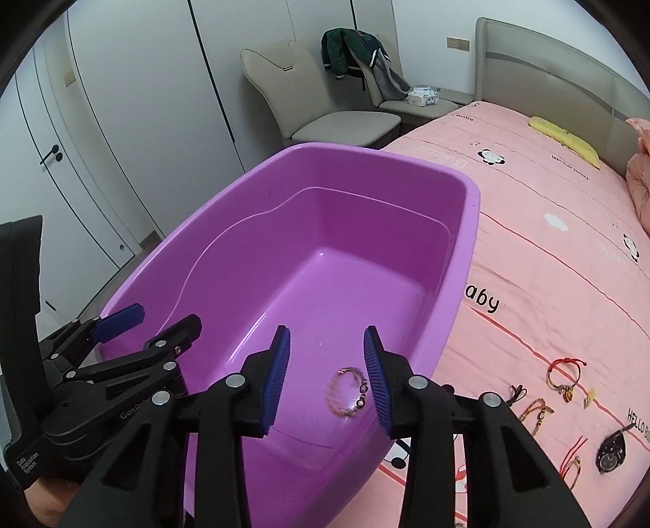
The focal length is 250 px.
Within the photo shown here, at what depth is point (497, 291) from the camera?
1.062 ft

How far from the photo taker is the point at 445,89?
1.254m

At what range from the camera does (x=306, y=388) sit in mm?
289

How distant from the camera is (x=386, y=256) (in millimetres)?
360

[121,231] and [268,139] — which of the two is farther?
[121,231]

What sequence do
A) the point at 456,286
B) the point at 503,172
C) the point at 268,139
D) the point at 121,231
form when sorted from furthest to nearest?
1. the point at 121,231
2. the point at 268,139
3. the point at 503,172
4. the point at 456,286

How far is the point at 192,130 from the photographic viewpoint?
2.687 ft

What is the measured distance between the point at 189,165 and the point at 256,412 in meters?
1.157

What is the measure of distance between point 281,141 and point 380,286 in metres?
1.133

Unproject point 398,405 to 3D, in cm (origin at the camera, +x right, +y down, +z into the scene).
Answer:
(2.4, 4.3, 7.3)

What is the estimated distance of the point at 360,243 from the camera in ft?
1.233

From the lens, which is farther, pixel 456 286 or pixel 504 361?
pixel 504 361

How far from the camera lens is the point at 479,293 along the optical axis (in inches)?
12.93

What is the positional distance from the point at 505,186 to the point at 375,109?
0.993 metres

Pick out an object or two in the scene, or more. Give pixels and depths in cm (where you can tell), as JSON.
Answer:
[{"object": "chair", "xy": [325, 110], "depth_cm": 103.0}, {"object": "beaded bracelet", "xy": [346, 392]}, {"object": "pink bedspread", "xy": [549, 285]}, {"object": "purple plastic tub", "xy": [463, 259], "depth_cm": 15.3}]

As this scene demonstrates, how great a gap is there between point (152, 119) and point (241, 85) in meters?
0.422

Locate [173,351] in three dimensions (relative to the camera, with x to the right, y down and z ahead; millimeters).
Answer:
(-91, 44, 124)

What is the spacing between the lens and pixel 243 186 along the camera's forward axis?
0.265 meters
